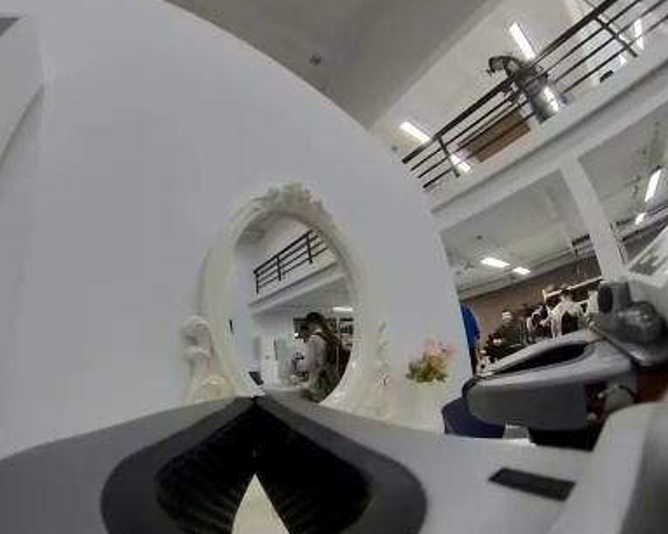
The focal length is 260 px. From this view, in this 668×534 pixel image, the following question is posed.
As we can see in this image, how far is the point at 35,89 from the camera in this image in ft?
1.162

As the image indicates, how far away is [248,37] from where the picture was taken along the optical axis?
338.6cm

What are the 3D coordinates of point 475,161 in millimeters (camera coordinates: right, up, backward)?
(2166, 1519, -3804)

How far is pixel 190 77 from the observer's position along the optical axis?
79.1 cm

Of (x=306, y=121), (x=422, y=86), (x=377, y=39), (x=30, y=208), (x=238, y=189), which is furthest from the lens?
(x=422, y=86)

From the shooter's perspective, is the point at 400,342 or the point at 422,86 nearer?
the point at 400,342

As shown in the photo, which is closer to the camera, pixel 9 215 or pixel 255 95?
pixel 9 215

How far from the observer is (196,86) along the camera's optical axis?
2.603 ft

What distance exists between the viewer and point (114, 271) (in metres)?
0.448

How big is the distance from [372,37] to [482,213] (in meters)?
3.323

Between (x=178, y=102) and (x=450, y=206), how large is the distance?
146.01 inches

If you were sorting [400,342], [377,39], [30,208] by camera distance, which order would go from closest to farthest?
[30,208], [400,342], [377,39]

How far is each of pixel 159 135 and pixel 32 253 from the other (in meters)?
0.507

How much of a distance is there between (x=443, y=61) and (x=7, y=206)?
582.2cm

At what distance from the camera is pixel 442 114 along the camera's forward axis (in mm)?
5055

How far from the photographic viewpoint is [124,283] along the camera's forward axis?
0.458 metres

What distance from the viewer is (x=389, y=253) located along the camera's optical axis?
1149 millimetres

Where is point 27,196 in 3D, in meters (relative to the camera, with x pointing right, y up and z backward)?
(-0.694, 0.172, -0.330)

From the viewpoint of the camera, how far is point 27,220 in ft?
1.061

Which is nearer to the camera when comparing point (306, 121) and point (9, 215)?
point (9, 215)

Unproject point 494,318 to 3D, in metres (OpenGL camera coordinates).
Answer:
(3.840, -1.188, -6.167)

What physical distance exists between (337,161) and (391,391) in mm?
947

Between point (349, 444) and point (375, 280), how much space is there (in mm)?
959
